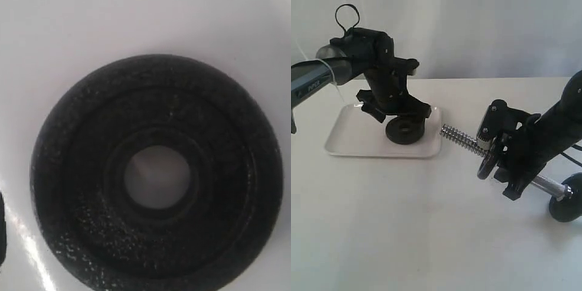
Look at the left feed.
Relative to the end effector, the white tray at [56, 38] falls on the left.
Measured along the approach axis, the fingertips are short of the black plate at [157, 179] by 3 cm.
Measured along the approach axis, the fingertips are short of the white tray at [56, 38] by 6 cm.
